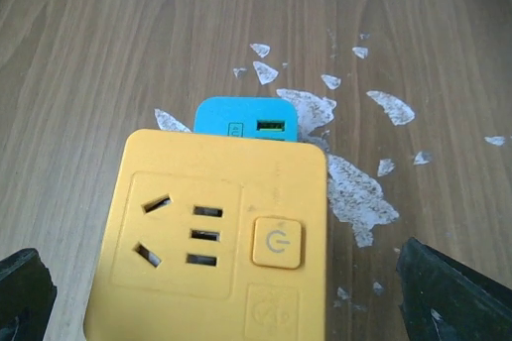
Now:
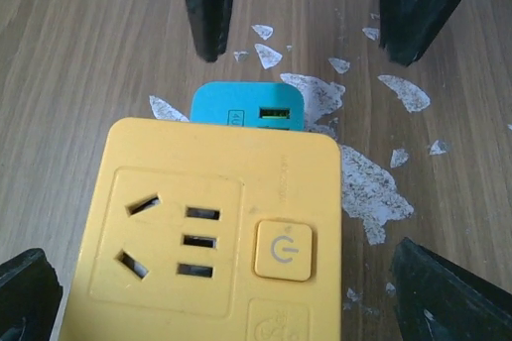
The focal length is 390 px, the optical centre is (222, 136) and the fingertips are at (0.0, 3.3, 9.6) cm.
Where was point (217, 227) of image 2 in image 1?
[220, 223]
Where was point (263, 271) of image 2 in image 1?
[259, 260]
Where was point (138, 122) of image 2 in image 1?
[151, 133]
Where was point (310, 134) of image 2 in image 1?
[302, 144]
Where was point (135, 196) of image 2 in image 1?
[149, 197]
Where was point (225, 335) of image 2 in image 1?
[227, 314]
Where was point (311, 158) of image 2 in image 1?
[301, 164]
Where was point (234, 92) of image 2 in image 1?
[234, 106]
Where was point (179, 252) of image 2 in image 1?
[187, 244]
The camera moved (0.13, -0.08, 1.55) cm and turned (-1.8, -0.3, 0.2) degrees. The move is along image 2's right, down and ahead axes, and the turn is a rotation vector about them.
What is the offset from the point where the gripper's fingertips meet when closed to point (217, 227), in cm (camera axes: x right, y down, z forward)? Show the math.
Match in image 1: (220, 223)
Lens distortion: small
Corrected for the turn = (220, 223) rotated by (1.8, 0.3, -0.2) degrees = (222, 210)
Parallax in y = 210 − 227 = -17 px
Pixels from centre = 210 − 136 = 74 px
Depth = (focal length × move down − pixels from centre × move ahead) ÷ parallax = (390 × (-0.08) − 74 × 1.55) ÷ (-17) = (-31.2 − 114.7) ÷ (-17) = -145.9 ÷ (-17) = 8.6 cm
Right of the camera = (x − centre x) × depth ÷ focal length = (217 − 222) × 8.6 ÷ 390 = -0.1 cm
Down from the camera = (y − centre y) × depth ÷ focal length = (227 − 136) × 8.6 ÷ 390 = 2.0 cm
From the fingertips = (right, down, depth) − fingertips = (-0.1, 2.0, 8.6) − (0.0, 3.3, 9.6) = (-0.1, -1.3, -1.0) cm
Is that point where the fingertips would close? maybe
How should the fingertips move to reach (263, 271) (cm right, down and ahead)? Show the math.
Match in image 1: (259, 260)
Lens distortion: small
Corrected for the turn = (259, 260) rotated by (1.8, 0.3, -0.2) degrees = (261, 247)
Parallax in y = 247 − 271 = -24 px
Pixels from centre = 247 − 136 = 111 px
Depth = (focal length × move down − pixels from centre × move ahead) ÷ parallax = (390 × (-0.08) − 111 × 1.55) ÷ (-24) = (-31.2 − 172.05) ÷ (-24) = -203.25 ÷ (-24) = 8.5 cm
Right of the camera = (x − centre x) × depth ÷ focal length = (263 − 222) × 8.5 ÷ 390 = 0.9 cm
Down from the camera = (y − centre y) × depth ÷ focal length = (271 − 136) × 8.5 ÷ 390 = 2.9 cm
From the fingertips = (right, down, depth) − fingertips = (0.9, 2.9, 8.5) − (0.0, 3.3, 9.6) = (0.9, -0.4, -1.1) cm
Is that point where the fingertips would close? yes
